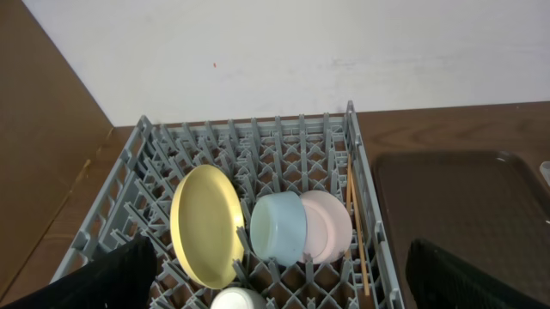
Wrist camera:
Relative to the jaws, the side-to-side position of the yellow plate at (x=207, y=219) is 4.4in to the left.
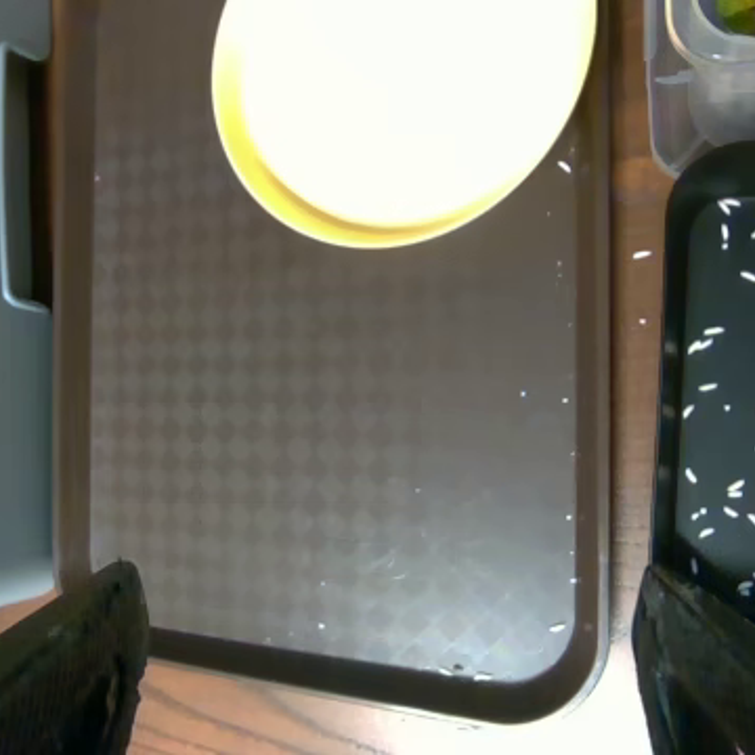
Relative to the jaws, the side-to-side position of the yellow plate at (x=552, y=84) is 2.8in to the right.
